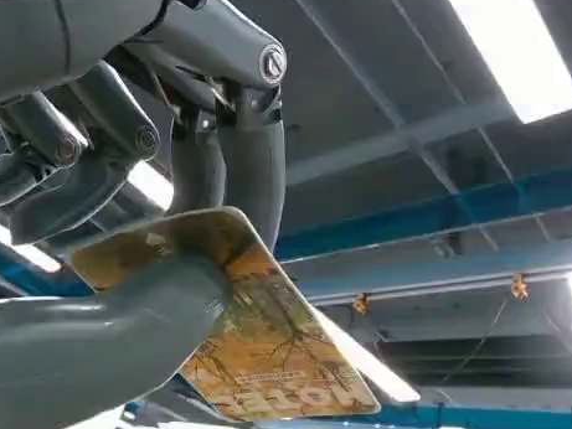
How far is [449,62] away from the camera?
7.029 ft

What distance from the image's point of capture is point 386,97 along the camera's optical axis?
2.364 meters

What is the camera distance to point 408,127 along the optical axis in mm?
2436

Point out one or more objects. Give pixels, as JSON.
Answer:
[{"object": "yellow-orange patterned card", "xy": [250, 321]}]

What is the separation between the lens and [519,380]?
10.822 ft

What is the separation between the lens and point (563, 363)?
325.5cm

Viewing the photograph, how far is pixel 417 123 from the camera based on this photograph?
241.9cm

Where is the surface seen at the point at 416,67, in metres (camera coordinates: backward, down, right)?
(-2.210, -0.593, 0.523)

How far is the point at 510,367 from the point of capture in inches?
132.50

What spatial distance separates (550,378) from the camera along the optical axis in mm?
3238
